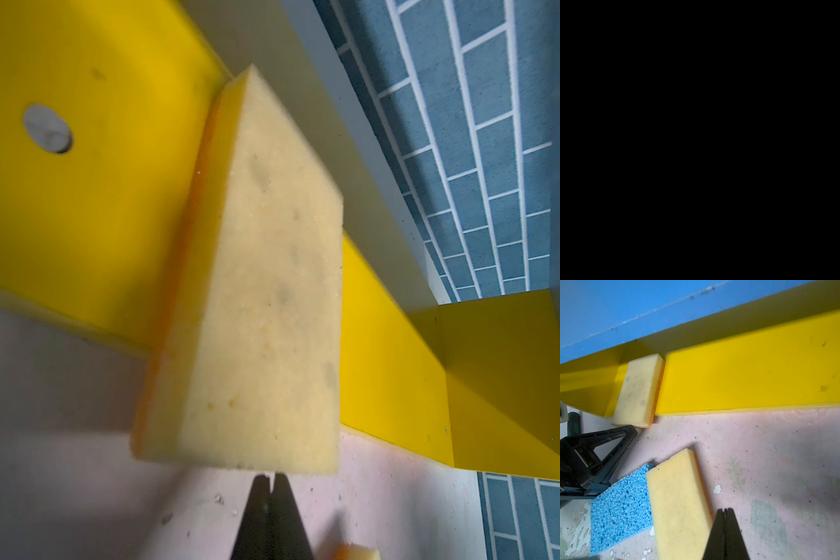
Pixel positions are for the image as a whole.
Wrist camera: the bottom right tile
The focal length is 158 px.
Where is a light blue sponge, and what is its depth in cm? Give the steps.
Pixel: (621, 503)
Edges: (610, 486), (634, 534)
Apparent span = sqrt((634 - 610)**2 + (534 - 486)**2) = 54 px
Actual span ~ 7.9 cm
Distance = focal length * actual span / apparent span = 158 * 7.9 / 54 = 23.1 cm
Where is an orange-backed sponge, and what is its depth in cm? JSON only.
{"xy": [680, 503], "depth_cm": 18.4}
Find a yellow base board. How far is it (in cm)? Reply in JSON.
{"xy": [786, 372], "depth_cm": 18.9}
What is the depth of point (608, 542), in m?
0.22
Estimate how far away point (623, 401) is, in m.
0.26
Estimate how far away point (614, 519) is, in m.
0.22
